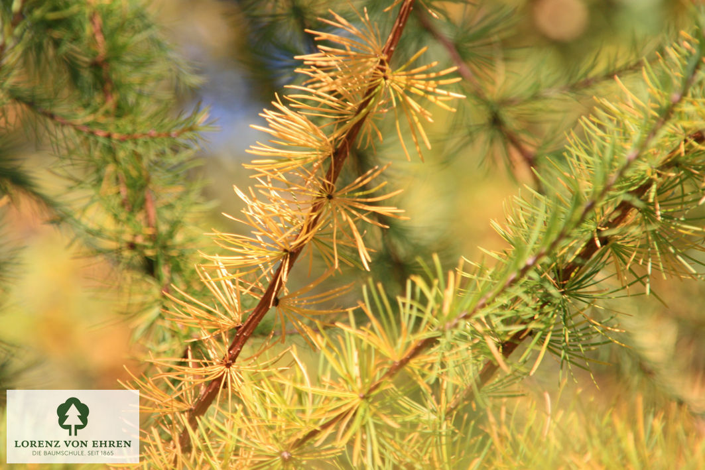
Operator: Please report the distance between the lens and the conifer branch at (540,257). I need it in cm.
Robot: 21.8
